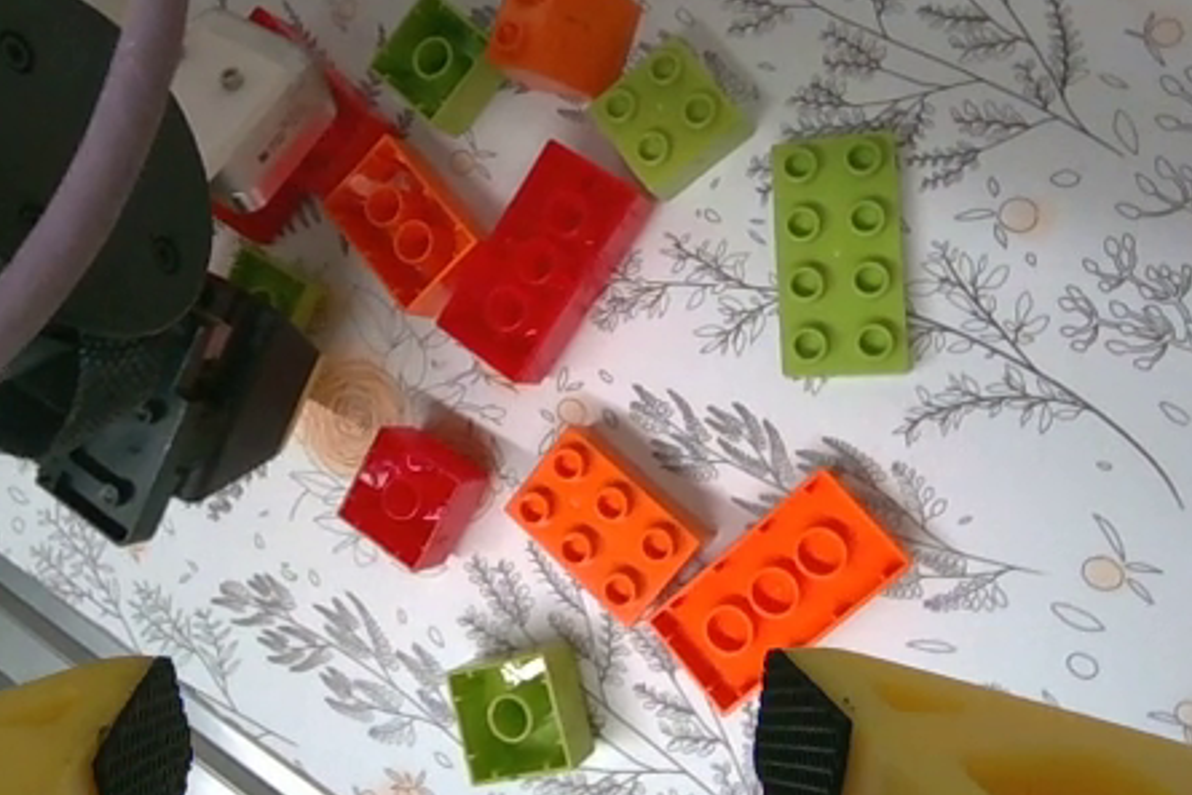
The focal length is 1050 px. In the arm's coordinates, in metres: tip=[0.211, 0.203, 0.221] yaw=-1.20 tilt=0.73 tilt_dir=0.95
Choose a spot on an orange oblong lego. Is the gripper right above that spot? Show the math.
Orange oblong lego: pixel (780, 587)
Where the gripper would land: (805, 544)
Gap right in the picture ≈ -0.008 m
Gap up in the picture ≈ -0.012 m
Picture right, in the arm's axes = (cos(yaw), sin(yaw)) = (cos(-1.20), sin(-1.20)) = (0.362, -0.932)
Picture up, in the arm's axes = (-sin(yaw), cos(yaw)) = (0.932, 0.362)
Move = gap right × picture right + gap up × picture up = -0.008 × (0.362, -0.932) + (-0.012) × (0.932, 0.362) = (-0.014, 0.003) m
New position = tip + move = (0.211, 0.203) + (-0.014, 0.003) = (0.197, 0.206) m
Length of the move = √((-0.014)² + 0.003²) = 0.014 m
Lined up (within 0.02 m)? 0.014 < 0.02, so yes
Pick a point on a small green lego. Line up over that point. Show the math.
Small green lego: pixel (520, 708)
Where the gripper would land: (805, 544)
Gap right in the picture ≈ -0.079 m
Gap up in the picture ≈ -0.046 m
Picture right, in the arm's axes = (cos(yaw), sin(yaw)) = (cos(-1.20), sin(-1.20)) = (0.362, -0.932)
Picture up, in the arm's axes = (-sin(yaw), cos(yaw)) = (0.932, 0.362)
Move = gap right × picture right + gap up × picture up = -0.079 × (0.362, -0.932) + (-0.046) × (0.932, 0.362) = (-0.071, 0.057) m
New position = tip + move = (0.211, 0.203) + (-0.071, 0.057) = (0.140, 0.260) m
Length of the move = √((-0.071)² + 0.057²) = 0.091 m
Lined up to begin with (within 0.02 m)? 0.091 ≥ 0.02, so no
